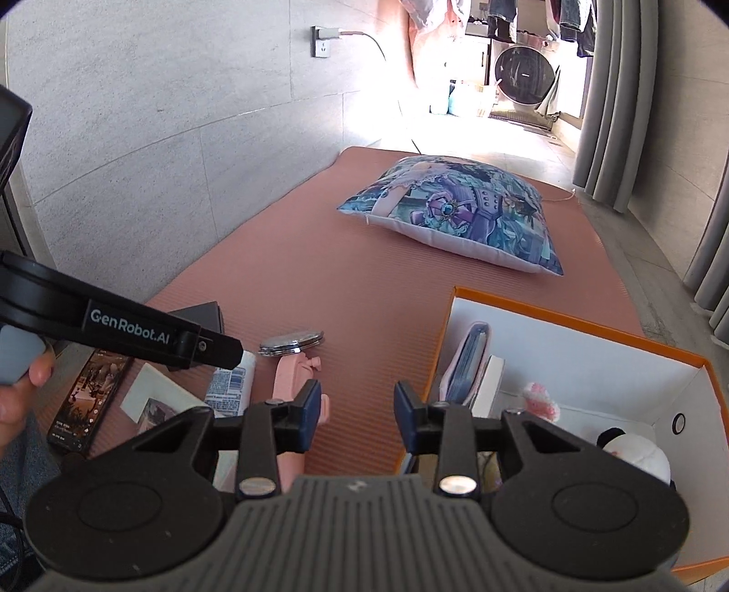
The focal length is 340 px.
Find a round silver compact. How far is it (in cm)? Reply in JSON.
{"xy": [295, 342], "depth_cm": 33.0}
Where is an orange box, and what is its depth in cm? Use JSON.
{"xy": [606, 377], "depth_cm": 26.8}
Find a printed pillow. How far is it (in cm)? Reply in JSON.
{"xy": [469, 208], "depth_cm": 47.2}
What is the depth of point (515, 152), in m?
1.312
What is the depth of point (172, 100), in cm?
37.9
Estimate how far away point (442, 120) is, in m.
1.906
